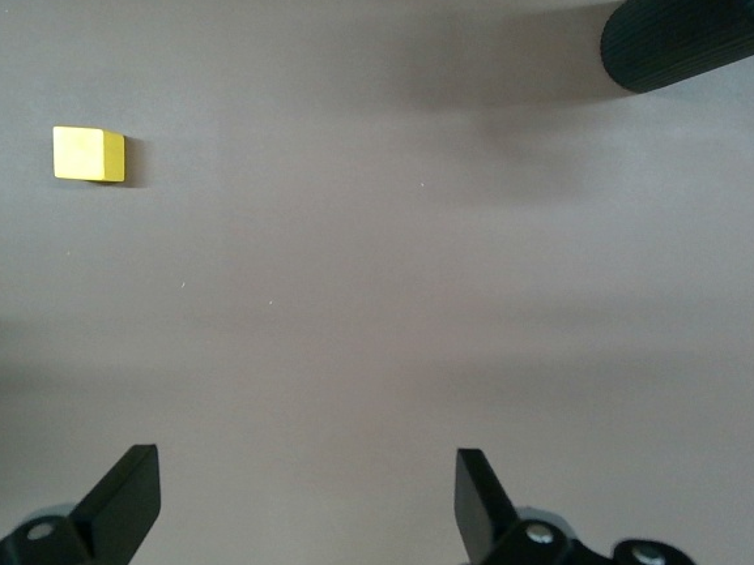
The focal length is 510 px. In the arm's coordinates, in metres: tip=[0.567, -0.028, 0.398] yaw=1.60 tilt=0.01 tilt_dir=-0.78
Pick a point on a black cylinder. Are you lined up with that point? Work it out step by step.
Black cylinder: pixel (689, 25)
Where the gripper would land: (335, 288)
Gap right in the picture ~ 0.268 m
Gap up in the picture ~ 0.215 m
Picture right, in the arm's axes = (cos(yaw), sin(yaw)) = (cos(1.60), sin(1.60)) = (-0.029, 1.000)
Picture up, in the arm's axes = (-sin(yaw), cos(yaw)) = (-1.000, -0.029)
Move = gap right * picture right + gap up * picture up = 0.268 * (-0.029, 1.000) + 0.215 * (-1.000, -0.029) = (-0.223, 0.262) m
Goal = tip + move = (0.567, -0.028) + (-0.223, 0.262) = (0.344, 0.234) m
Distance to move = sqrt((-0.223)**2 + 0.262**2) = 0.344 m
Lined up (within 0.02 m)? 0.344 >= 0.02, so no
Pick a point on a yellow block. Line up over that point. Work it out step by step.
Yellow block: pixel (89, 154)
Where the gripper would land: (335, 288)
Gap right in the picture ~ -0.234 m
Gap up in the picture ~ 0.141 m
Picture right, in the arm's axes = (cos(yaw), sin(yaw)) = (cos(1.60), sin(1.60)) = (-0.029, 1.000)
Picture up, in the arm's axes = (-sin(yaw), cos(yaw)) = (-1.000, -0.029)
Move = gap right * picture right + gap up * picture up = -0.234 * (-0.029, 1.000) + 0.141 * (-1.000, -0.029) = (-0.134, -0.238) m
Goal = tip + move = (0.567, -0.028) + (-0.134, -0.238) = (0.433, -0.266) m
Distance to move = sqrt((-0.134)**2 + (-0.238)**2) = 0.273 m
Lined up already (within 0.02 m)? 0.273 >= 0.02, so no
